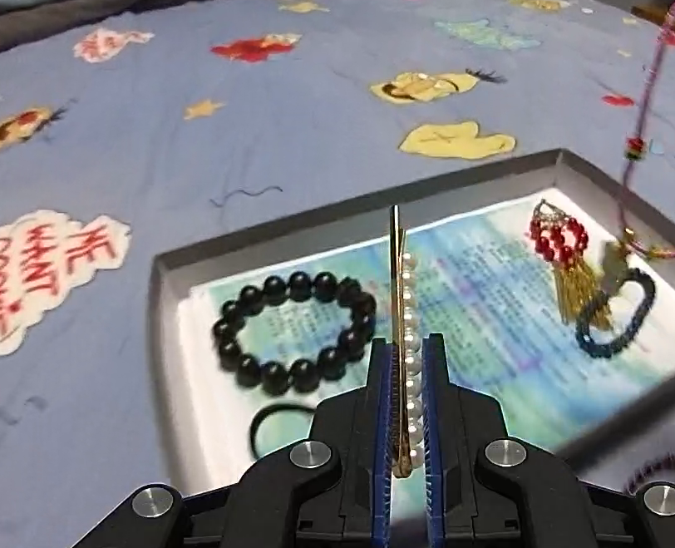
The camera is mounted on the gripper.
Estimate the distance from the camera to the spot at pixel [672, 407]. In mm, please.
Approx. 211 millimetres

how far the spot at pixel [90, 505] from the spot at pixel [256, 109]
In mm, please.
Approx. 414 millimetres

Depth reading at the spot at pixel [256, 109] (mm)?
Approx. 510 millimetres

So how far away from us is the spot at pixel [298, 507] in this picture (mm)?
Approx. 72 millimetres

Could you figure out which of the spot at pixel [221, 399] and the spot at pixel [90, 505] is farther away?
The spot at pixel [221, 399]

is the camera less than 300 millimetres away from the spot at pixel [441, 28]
No

